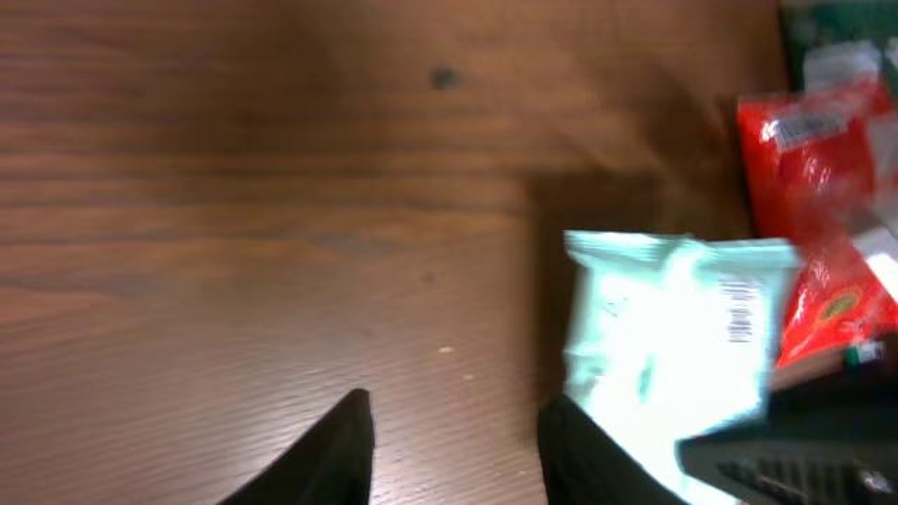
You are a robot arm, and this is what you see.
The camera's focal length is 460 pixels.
The red packet at column 807, row 211 closer than 200 millimetres to the fingertips? (Y/N)
N.

